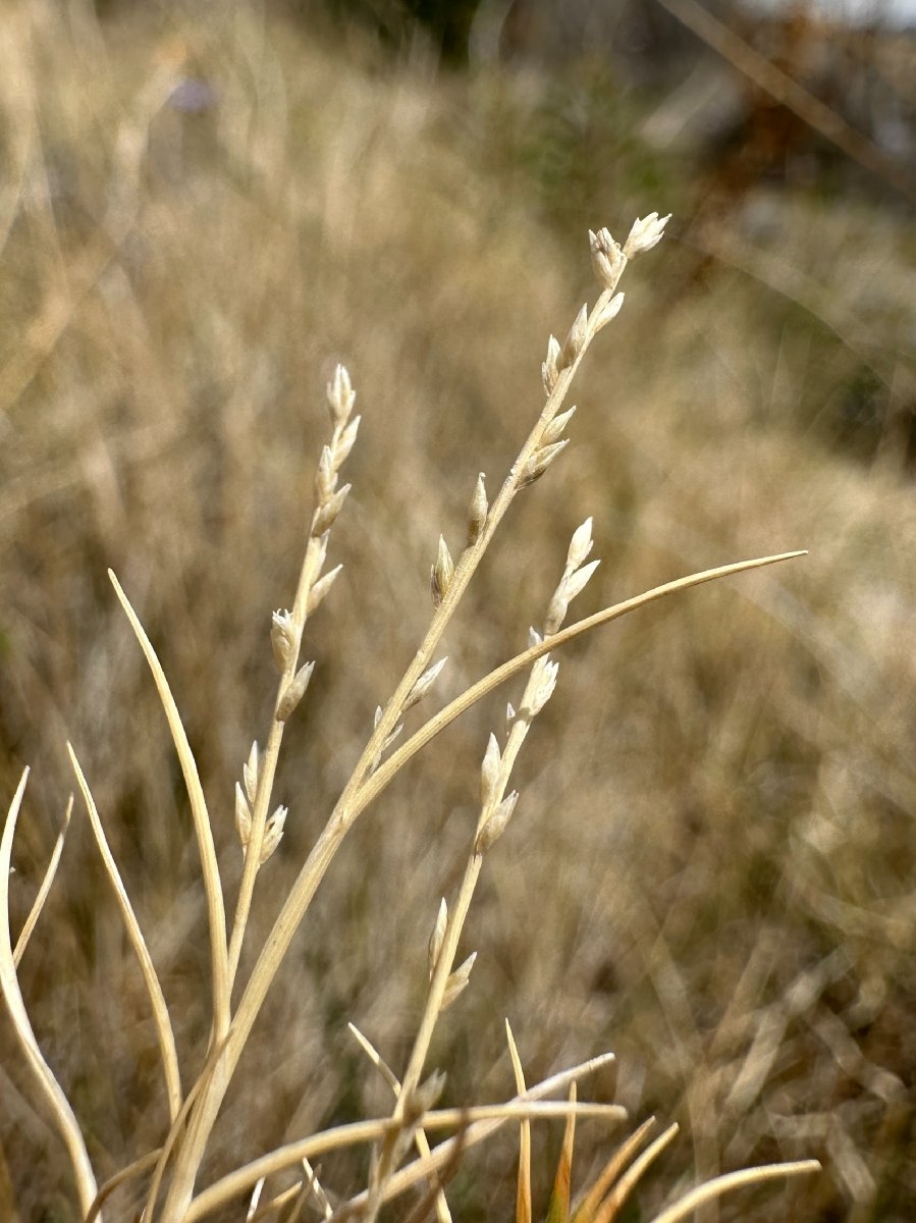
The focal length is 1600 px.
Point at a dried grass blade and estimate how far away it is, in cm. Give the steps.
Pixel: (196, 814)
Endpoints: (111, 573), (225, 1031)
Apparent span = √((225 − 111)² + (1031 − 573)²) = 472 px
Physical span ≈ 2.2 cm
Depth = focal length × physical span ÷ apparent span = 1600 × 2.2 ÷ 472 = 7.5 cm
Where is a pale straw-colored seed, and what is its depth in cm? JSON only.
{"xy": [438, 936], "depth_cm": 7.4}
